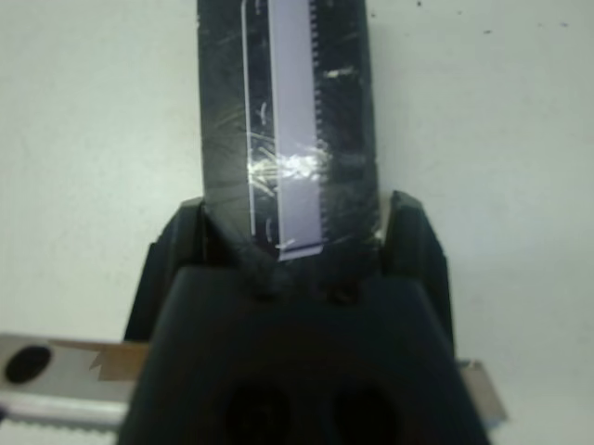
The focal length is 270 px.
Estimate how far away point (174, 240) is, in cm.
8.1
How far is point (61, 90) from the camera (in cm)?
12.8
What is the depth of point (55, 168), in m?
0.13
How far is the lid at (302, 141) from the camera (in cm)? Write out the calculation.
Actual span ≈ 5.5 cm
Edges: (203, 145), (374, 139)
Apparent span = √((374 − 203)² + (145 − 139)²) = 171 px
Distance from the camera = focal length × actual span / apparent span = 270 × 5.5 / 171 = 8.7 cm
